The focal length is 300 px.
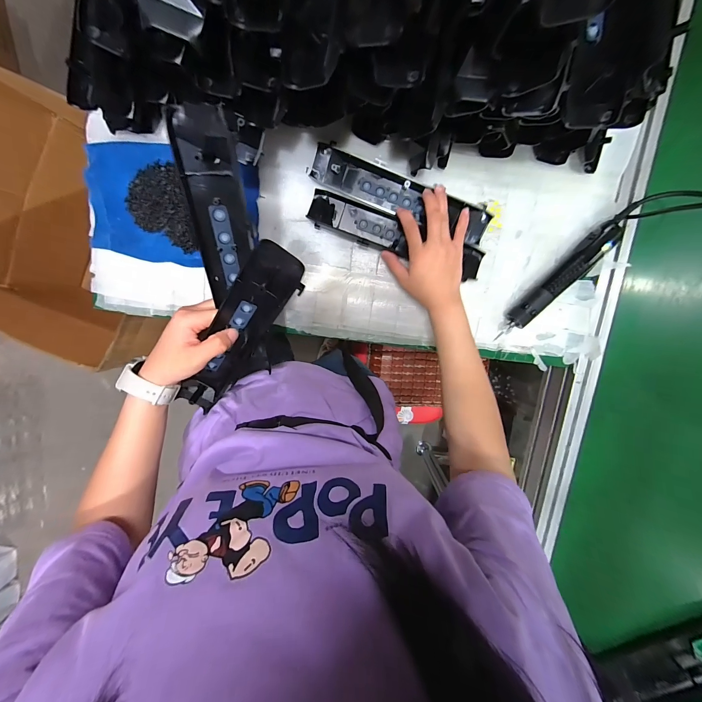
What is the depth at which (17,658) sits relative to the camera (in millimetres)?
186

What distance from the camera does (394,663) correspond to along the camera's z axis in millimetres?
158

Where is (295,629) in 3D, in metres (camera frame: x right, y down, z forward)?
(-0.030, 0.152, 0.169)

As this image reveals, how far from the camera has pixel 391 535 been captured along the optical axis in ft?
0.69

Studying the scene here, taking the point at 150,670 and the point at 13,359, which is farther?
the point at 13,359

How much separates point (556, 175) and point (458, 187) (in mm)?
144

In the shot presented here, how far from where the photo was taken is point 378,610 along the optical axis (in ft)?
0.57

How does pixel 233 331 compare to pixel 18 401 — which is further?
pixel 18 401

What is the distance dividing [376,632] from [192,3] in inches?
18.17

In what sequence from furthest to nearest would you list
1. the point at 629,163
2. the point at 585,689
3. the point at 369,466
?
the point at 629,163 > the point at 369,466 > the point at 585,689

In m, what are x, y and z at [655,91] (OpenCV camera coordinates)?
(0.318, -0.272, 0.314)

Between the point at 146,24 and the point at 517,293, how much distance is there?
53.3 cm

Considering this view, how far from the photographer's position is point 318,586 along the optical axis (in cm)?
18.6

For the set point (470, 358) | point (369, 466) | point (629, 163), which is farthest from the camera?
point (629, 163)

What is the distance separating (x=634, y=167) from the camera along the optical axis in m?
0.46

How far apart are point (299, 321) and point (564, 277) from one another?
415 mm

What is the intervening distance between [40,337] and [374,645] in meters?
1.60

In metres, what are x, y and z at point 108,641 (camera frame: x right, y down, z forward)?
(-0.130, 0.156, 0.166)

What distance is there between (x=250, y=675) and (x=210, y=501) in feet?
0.35

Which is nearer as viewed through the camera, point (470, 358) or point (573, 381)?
point (470, 358)

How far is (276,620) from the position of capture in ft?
0.56

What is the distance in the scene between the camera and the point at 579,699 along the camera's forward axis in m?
0.17

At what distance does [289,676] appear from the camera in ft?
0.50
